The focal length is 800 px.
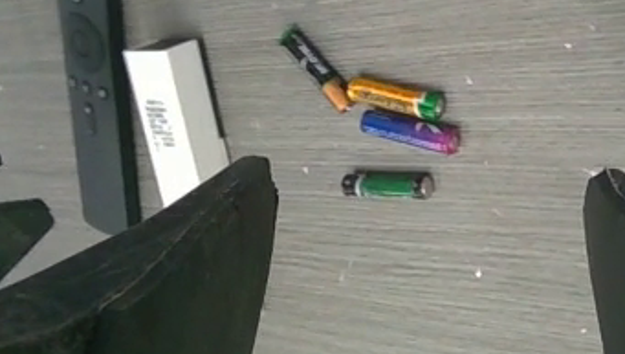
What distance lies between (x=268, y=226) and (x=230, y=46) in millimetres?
246

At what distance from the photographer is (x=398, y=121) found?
32.6cm

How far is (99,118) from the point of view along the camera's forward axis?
44.5cm

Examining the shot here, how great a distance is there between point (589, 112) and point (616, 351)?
0.178 metres

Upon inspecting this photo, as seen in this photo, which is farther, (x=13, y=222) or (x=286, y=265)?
(x=286, y=265)

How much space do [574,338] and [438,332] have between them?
6.9 centimetres

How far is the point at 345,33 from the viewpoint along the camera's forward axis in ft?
1.100

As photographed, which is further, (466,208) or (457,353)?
(457,353)

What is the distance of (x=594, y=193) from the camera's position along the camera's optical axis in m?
0.132

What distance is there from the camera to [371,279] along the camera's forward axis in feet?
1.261

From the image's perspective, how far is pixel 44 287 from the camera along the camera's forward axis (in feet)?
0.304

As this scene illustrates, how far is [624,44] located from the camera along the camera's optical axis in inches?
10.22

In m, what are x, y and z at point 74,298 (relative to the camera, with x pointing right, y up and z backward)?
(-0.024, -0.012, -0.087)

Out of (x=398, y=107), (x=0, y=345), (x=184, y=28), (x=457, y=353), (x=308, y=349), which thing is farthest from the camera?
(x=308, y=349)

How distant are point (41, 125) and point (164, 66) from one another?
0.529ft

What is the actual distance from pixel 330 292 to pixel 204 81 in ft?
0.397

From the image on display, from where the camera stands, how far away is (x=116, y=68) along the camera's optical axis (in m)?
0.426

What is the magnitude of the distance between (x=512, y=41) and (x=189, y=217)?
0.203m

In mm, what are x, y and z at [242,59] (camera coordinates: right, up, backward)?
(-31, 56, -379)

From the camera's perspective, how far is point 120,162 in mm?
452

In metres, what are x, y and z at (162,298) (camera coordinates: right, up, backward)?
(-0.016, -0.013, -0.094)

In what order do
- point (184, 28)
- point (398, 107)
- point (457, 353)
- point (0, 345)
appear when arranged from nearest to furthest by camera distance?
point (0, 345) → point (398, 107) → point (457, 353) → point (184, 28)

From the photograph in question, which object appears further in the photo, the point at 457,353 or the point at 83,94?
the point at 83,94
